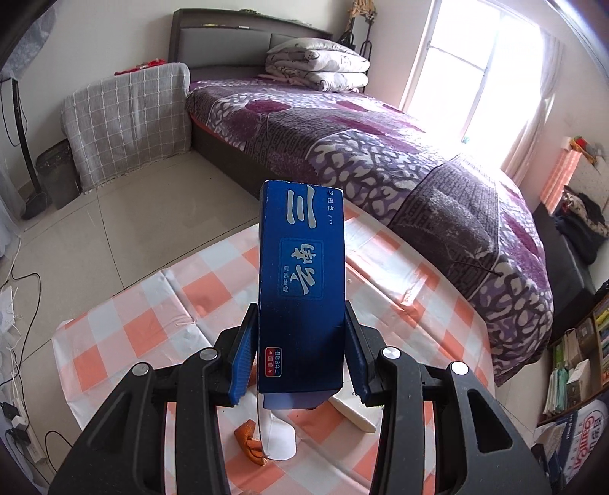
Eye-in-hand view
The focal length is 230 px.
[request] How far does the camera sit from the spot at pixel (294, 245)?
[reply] 10.5 centimeters.
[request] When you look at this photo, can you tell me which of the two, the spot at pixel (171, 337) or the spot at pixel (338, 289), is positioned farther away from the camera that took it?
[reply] I'd go with the spot at pixel (171, 337).
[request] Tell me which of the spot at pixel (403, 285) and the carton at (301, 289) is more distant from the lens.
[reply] The spot at pixel (403, 285).
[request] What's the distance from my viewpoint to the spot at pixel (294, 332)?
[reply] Roughly 9.7 centimeters.
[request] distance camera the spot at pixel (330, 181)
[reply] Its depth is about 58.8 centimeters.
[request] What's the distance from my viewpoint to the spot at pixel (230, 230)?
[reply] I'd estimate 78.4 centimeters.
